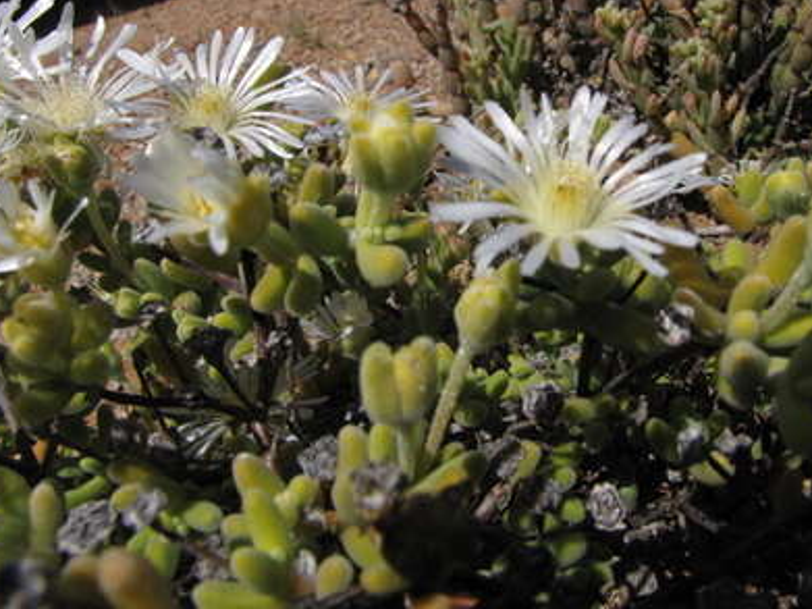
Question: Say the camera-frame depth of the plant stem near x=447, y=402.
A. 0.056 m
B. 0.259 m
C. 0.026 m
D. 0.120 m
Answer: D. 0.120 m

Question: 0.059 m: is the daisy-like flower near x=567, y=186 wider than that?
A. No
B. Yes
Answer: A. No

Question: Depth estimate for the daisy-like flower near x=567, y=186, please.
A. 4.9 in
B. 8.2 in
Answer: A. 4.9 in

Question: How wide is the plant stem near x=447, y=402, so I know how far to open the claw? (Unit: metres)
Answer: 0.002 m

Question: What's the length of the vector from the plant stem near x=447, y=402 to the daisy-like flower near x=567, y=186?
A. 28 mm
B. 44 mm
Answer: A. 28 mm

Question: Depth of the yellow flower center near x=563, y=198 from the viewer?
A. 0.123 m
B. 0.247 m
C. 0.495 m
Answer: A. 0.123 m

